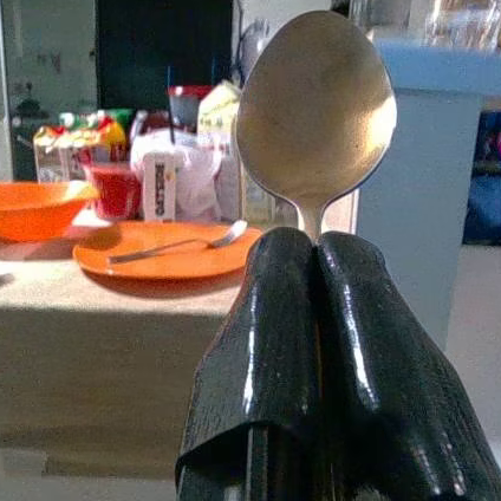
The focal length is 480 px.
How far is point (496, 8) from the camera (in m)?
0.404
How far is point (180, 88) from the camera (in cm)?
89.7
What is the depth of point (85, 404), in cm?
44.6
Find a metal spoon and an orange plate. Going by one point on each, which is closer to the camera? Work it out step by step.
Metal spoon: at (317, 115), depth ≈ 13.3 cm
Orange plate: at (168, 253), depth ≈ 57.0 cm
Depths: 13.3 < 57.0
Answer: metal spoon
